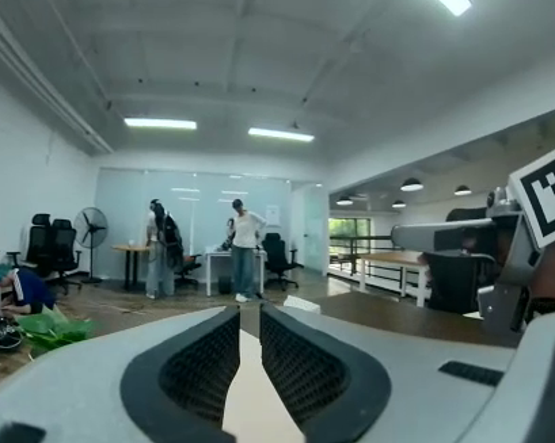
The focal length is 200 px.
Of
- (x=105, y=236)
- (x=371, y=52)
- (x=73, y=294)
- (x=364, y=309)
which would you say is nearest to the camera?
(x=364, y=309)

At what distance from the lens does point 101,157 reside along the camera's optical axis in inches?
128.05

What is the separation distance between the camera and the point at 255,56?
2.575 meters

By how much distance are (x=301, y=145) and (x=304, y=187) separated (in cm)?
120.1

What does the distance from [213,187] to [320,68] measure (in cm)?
306.1

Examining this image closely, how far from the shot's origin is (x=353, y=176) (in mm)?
4342

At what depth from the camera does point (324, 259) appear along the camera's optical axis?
5005 millimetres

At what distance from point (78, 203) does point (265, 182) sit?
3954mm

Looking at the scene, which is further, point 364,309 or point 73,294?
point 73,294

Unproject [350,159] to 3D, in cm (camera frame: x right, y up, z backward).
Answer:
(165.9, 137.0, -439.8)

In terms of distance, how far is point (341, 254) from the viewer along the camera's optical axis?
5340mm

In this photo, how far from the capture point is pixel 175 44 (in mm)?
2093

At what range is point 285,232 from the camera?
4.667m

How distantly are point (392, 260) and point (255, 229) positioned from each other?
1.961m

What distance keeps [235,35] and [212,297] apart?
12.749 ft

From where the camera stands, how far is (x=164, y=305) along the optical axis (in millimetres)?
2482

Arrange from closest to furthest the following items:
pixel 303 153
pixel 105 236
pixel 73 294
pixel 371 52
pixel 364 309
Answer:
pixel 364 309 → pixel 73 294 → pixel 371 52 → pixel 105 236 → pixel 303 153

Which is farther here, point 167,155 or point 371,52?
point 167,155

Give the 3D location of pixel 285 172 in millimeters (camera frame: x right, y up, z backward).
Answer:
(206, 1152, -4759)

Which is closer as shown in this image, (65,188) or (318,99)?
(65,188)

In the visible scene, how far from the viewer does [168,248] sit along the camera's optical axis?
287.3 cm

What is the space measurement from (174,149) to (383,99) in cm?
442.0

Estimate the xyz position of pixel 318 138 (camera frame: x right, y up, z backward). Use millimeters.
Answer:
(1098, 2140, -5092)
